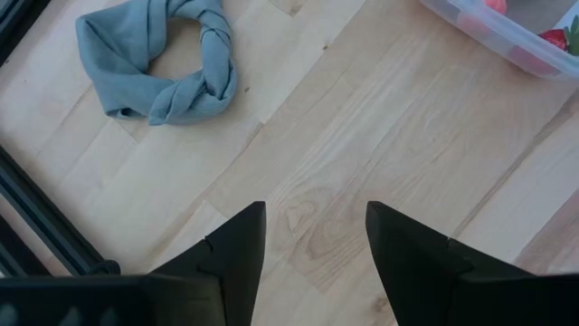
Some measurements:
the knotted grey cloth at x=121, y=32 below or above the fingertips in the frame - above
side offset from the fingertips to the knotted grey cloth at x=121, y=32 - 178 mm to the left
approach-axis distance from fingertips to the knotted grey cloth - 215 mm
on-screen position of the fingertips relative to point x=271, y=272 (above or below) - above
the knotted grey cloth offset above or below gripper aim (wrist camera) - 82 mm up
